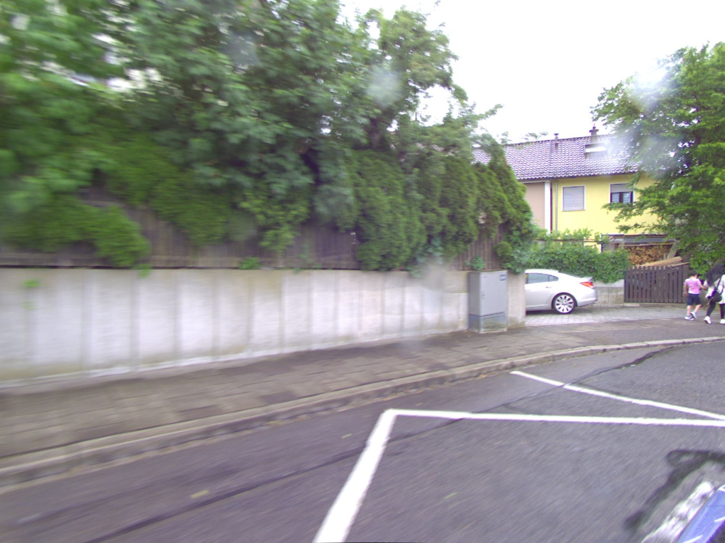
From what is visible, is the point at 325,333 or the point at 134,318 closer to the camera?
the point at 134,318

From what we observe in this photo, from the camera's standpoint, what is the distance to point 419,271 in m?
8.27

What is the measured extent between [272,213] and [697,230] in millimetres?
15129

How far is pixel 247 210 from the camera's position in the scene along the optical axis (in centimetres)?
600

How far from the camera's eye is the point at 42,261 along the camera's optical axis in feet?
16.2

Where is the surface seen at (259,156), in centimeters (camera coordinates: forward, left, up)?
(578, 131, 142)

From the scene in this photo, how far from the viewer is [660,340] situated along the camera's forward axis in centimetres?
919

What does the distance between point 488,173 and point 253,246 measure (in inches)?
208

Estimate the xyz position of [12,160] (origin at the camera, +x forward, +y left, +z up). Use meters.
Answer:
(4.56, 3.50, 1.07)

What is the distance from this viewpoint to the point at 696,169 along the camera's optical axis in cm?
1296

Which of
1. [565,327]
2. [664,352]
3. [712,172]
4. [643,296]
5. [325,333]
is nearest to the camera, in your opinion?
[325,333]

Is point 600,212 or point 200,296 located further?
point 600,212

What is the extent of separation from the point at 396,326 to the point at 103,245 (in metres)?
4.81

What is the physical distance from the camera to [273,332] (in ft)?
21.7

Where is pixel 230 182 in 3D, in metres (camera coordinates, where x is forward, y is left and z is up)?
(5.69, 1.66, 1.08)

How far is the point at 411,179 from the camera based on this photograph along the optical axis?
24.8ft

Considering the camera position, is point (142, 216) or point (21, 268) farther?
point (142, 216)

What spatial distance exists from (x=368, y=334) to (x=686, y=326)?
27.8ft

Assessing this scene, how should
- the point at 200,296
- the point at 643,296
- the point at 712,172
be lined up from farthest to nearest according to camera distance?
1. the point at 643,296
2. the point at 712,172
3. the point at 200,296

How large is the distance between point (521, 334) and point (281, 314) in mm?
4810

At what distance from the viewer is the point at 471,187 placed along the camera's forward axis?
26.9ft

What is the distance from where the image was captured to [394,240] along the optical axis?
7.41m

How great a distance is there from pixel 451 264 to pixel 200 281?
5004mm
